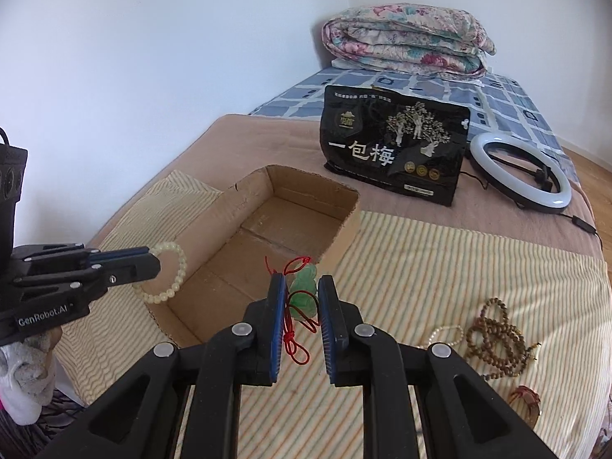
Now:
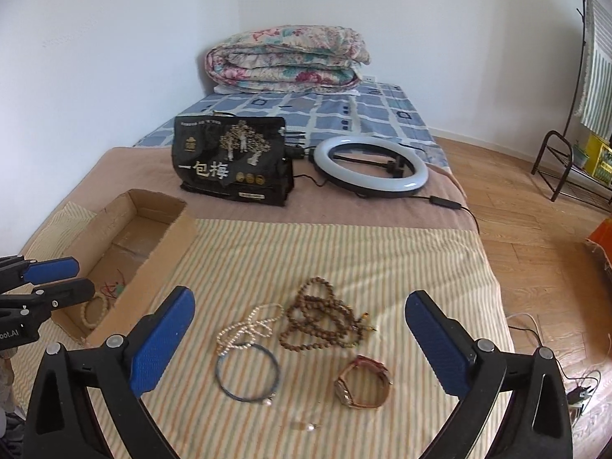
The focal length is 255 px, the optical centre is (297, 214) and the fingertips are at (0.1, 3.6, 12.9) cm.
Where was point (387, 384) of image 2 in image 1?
[536, 414]
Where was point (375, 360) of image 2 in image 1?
[533, 391]
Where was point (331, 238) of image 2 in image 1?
[502, 252]
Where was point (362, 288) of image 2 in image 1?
[528, 312]
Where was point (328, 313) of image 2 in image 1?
[502, 339]
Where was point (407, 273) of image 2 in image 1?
[561, 300]
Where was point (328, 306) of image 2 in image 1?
[504, 331]
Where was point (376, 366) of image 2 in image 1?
[533, 396]
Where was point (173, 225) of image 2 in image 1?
[348, 218]
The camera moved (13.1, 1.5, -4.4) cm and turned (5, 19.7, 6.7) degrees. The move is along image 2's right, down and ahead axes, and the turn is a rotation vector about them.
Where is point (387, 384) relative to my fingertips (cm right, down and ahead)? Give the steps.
In image 1: (536, 414)
Lens distortion: too large to triangulate
Estimated depth: about 20.9 cm
Right of the camera: about 9.3 cm
Down from the camera: about 17.5 cm
From the fingertips = (right, down, depth) - fingertips = (9.3, 17.5, 20.9) - (0.1, 3.6, 12.9) = (9.2, 13.9, 8.0) cm
Would the fingertips close on that exact spot? no
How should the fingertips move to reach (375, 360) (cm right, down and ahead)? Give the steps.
In image 1: (533, 391)
Lens distortion: too large to triangulate
Estimated depth: about 24.1 cm
Right of the camera: about 8.6 cm
Down from the camera: about 16.3 cm
From the fingertips = (right, down, depth) - fingertips = (8.6, 16.3, 24.1) - (0.1, 3.6, 12.9) = (8.5, 12.7, 11.2) cm
Would the fingertips close on that exact spot? no
